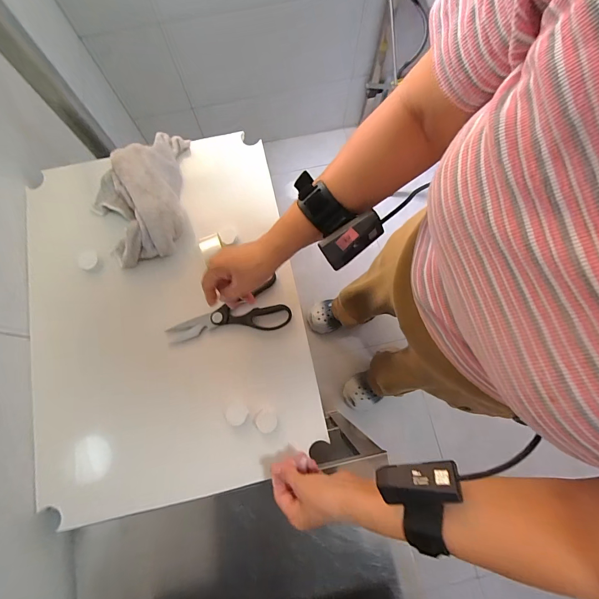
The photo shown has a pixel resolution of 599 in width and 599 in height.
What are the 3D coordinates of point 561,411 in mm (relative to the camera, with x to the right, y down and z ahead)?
(159, 68, 204)

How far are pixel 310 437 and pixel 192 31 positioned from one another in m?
1.16

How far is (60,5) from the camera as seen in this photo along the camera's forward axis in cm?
83.8

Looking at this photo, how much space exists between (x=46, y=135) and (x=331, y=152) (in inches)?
43.95

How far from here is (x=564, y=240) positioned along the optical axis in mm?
179

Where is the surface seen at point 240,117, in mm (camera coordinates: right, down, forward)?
(-229, -713, 1314)

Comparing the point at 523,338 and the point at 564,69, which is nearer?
the point at 564,69

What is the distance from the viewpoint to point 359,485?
36.7 cm

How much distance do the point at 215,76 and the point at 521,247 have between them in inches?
49.77

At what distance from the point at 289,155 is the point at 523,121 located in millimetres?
1395

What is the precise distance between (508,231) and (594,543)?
0.24 m

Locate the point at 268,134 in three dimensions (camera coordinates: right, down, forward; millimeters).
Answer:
(-133, -699, 1423)

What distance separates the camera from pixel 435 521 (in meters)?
0.31

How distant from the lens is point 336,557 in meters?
0.51

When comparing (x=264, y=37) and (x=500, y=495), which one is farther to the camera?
(x=264, y=37)

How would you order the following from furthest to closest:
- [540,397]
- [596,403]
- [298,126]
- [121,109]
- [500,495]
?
[298,126], [121,109], [500,495], [540,397], [596,403]

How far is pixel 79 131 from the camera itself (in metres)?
0.62

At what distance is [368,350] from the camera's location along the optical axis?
1.27 meters

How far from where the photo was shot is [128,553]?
0.51m

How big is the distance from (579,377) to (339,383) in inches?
43.03

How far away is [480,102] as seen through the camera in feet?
0.81

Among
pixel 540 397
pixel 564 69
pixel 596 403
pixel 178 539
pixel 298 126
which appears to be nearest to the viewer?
pixel 564 69

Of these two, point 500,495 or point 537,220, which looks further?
point 500,495
